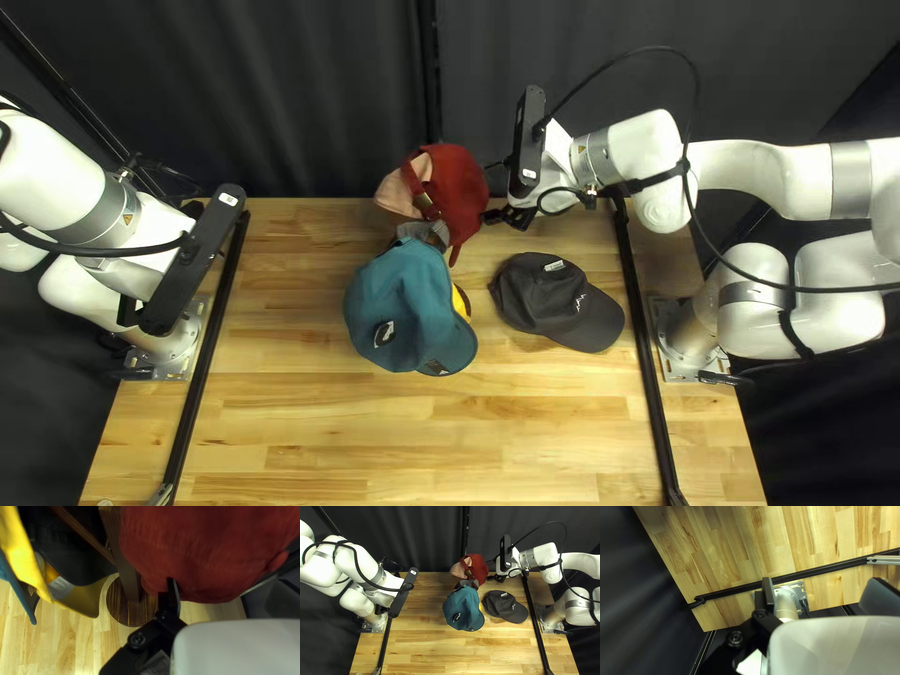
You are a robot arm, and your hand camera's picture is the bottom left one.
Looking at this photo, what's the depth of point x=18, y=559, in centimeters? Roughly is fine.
15
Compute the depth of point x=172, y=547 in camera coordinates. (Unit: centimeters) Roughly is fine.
12
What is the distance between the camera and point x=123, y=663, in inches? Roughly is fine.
3
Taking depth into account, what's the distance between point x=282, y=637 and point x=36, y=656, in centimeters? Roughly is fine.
52
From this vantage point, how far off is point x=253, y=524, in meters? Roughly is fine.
0.10
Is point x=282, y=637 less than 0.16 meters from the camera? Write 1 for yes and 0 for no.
1
